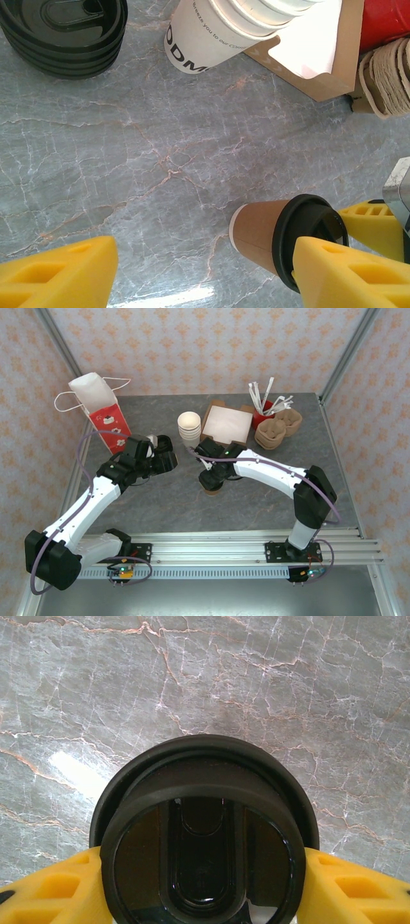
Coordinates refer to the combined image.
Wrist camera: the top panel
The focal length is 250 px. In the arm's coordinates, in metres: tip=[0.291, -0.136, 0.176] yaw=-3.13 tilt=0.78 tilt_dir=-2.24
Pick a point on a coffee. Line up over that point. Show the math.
Coffee: pixel (275, 235)
Going straight down, the gripper lands at: (113, 213)
Offset right in the image ≈ 0.116 m
Offset up in the image ≈ -0.018 m
Image right, in the arm's axes = (cos(yaw), sin(yaw)) = (cos(-3.13), sin(-3.13)) = (-1.000, -0.012)
Image up, in the arm's axes = (-sin(yaw), cos(yaw)) = (0.012, -1.000)
Move = offset right × image right + offset up × image up = 0.116 × (-1.000, -0.012) + (-0.018) × (0.012, -1.000) = (-0.116, 0.017) m
New position = tip + move = (0.291, -0.136) + (-0.116, 0.017) = (0.175, -0.119) m
Length of the move = √((-0.116)² + 0.017²) = 0.117 m
Already lined up (within 0.02 m)? 0.117 ≥ 0.02, so no
